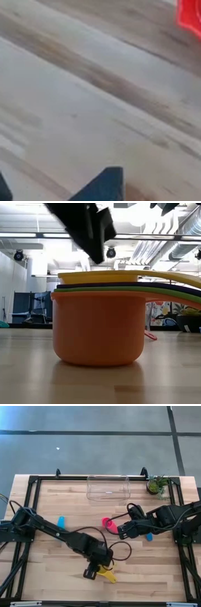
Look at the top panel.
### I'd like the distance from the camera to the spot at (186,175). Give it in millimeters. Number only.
346

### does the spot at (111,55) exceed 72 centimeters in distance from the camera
No

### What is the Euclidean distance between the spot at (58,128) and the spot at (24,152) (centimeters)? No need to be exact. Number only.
4

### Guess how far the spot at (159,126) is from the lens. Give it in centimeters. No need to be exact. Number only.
36

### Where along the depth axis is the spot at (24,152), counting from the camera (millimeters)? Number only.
408

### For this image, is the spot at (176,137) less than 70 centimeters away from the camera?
Yes

